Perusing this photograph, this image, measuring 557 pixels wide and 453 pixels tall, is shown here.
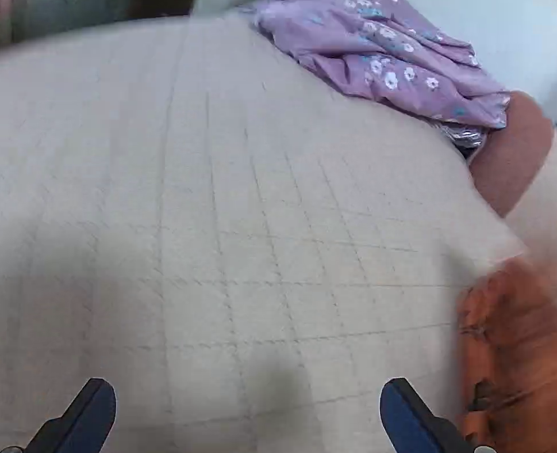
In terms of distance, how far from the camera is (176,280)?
183 millimetres

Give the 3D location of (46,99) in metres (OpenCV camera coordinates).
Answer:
(-0.190, -0.116, 0.235)

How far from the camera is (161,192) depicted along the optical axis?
21.9 centimetres

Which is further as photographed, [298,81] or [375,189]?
[298,81]

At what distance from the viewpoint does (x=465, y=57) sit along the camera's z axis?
21.08 inches

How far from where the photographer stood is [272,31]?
1.609ft

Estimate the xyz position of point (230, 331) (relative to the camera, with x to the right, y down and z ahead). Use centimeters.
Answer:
(-2.5, 5.5, 17.6)

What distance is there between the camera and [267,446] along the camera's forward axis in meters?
0.14

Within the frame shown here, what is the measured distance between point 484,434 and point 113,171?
0.975ft

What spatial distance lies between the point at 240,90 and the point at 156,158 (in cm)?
15.9

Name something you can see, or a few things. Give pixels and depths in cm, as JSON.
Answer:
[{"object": "purple flowered garment", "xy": [374, 44], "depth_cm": 47.9}, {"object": "bare quilted cushion", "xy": [162, 233], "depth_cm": 19.9}]

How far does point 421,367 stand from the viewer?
0.708ft

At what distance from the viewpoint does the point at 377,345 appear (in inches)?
8.38

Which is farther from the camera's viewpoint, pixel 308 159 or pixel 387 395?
pixel 308 159

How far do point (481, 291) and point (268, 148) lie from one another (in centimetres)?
22.0

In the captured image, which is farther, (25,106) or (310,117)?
(310,117)

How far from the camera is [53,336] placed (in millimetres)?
134

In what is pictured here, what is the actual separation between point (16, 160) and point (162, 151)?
0.355 ft
